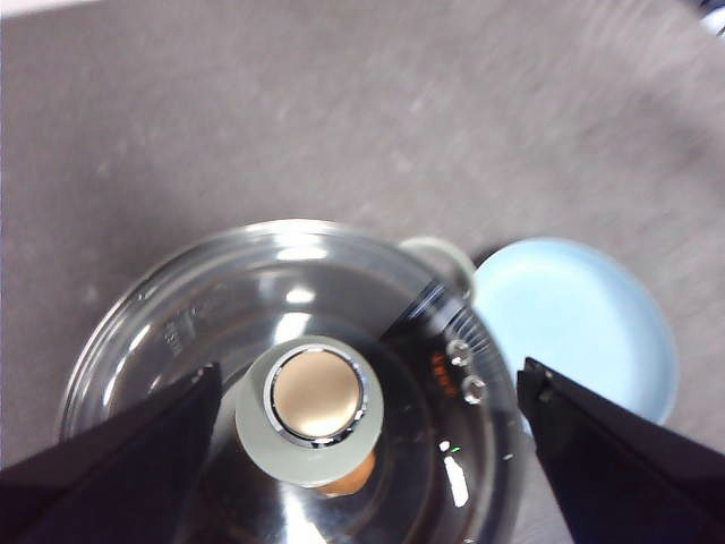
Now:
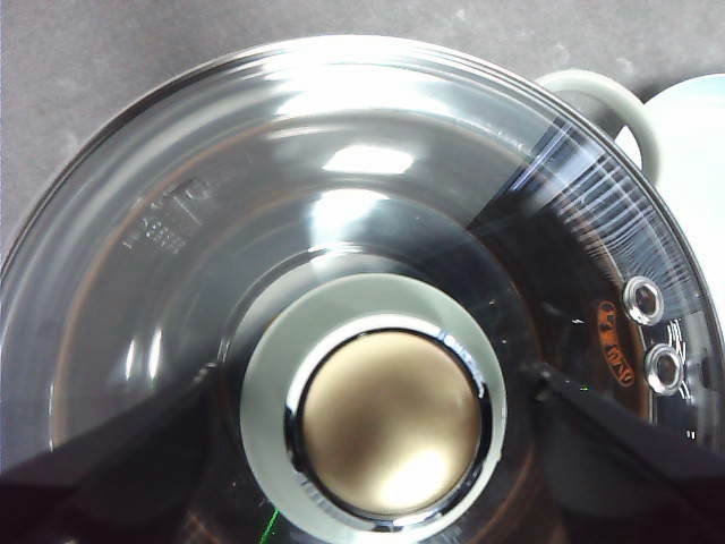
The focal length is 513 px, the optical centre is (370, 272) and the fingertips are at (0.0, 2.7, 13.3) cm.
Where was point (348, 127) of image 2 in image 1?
[295, 268]
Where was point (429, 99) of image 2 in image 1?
[346, 256]
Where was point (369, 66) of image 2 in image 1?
[307, 237]
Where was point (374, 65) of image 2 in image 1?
[309, 236]
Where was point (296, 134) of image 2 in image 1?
[261, 275]
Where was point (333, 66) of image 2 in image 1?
[287, 237]
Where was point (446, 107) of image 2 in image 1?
[357, 262]
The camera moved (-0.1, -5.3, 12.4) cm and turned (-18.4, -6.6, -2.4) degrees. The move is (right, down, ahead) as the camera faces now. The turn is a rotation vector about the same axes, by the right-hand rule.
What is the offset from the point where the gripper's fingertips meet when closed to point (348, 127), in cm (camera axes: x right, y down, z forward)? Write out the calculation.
In image 1: (295, 268)
Lens distortion: small
With the camera's turn undone = (295, 268) rotated by (18.4, 6.6, 2.4) degrees = (356, 96)
Disparity in y = 96 - 127 = -31 px
Pixels from centre = 96 - 272 = -176 px
Depth = (focal length * move down - pixels from centre * move ahead) / disparity = (513 * (-5.3) - (-176) * 12.4) / (-31) = (-2718.9 - (-2182.4)) / (-31) = -536.5 / (-31) = 17.3 cm
Right of the camera = (x - centre x) * depth / focal length = (348 - 370) * 17.3 / 513 = -0.7 cm
Down from the camera = (y - centre y) * depth / focal length = (127 - 272) * 17.3 / 513 = -4.9 cm
From the fingertips = (right, down, depth) - fingertips = (-0.7, -4.9, 17.3) - (0.0, 2.7, 13.3) = (-0.7, -7.6, 4.0) cm
Between the fingers? no
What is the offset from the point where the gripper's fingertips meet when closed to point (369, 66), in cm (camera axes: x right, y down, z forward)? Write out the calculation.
In image 1: (307, 237)
Lens distortion: small
With the camera's turn undone = (307, 237) rotated by (18.4, 6.6, 2.4) degrees = (370, 61)
Disparity in y = 61 - 66 = -5 px, too small to triangulate
Depth: about 15.9 cm
Right of the camera = (x - centre x) * depth / focal length = (369 - 370) * 15.9 / 513 = 0.0 cm
Down from the camera = (y - centre y) * depth / focal length = (66 - 272) * 15.9 / 513 = -6.4 cm
From the fingertips = (right, down, depth) - fingertips = (0.0, -6.4, 15.9) - (0.0, 2.7, 13.3) = (0.0, -9.1, 2.6) cm
Between the fingers? no
